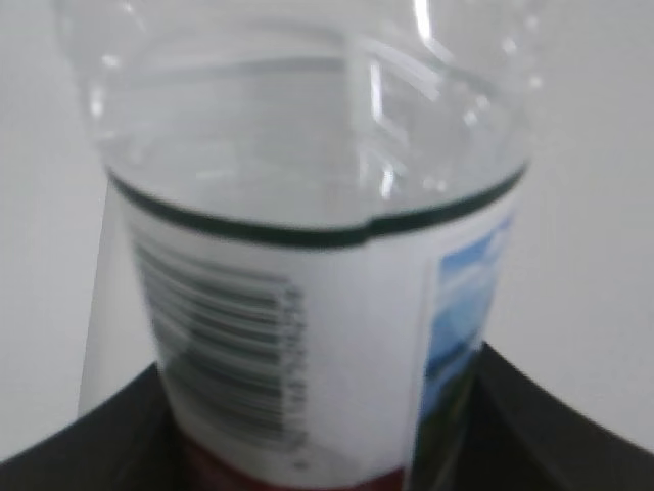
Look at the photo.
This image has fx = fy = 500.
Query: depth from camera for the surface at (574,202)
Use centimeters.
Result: The depth of the surface at (574,202) is 32.2 cm.
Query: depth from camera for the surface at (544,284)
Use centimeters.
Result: The depth of the surface at (544,284) is 32.5 cm.
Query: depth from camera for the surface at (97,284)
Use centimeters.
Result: The depth of the surface at (97,284) is 40.5 cm.
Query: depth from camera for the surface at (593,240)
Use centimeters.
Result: The depth of the surface at (593,240) is 31.8 cm.
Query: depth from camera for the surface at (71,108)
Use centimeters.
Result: The depth of the surface at (71,108) is 44.8 cm.
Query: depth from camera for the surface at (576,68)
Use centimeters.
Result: The depth of the surface at (576,68) is 33.0 cm.
